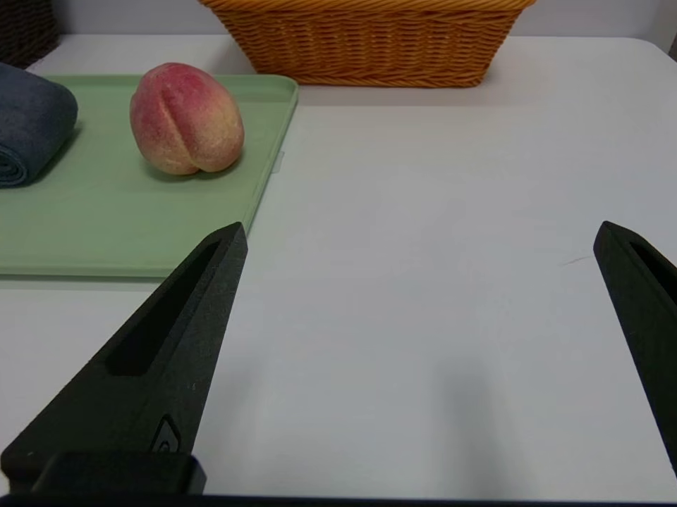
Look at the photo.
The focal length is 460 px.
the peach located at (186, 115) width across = 6.9 centimeters
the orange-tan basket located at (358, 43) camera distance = 41.5 centimeters
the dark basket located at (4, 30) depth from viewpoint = 47.1 centimeters
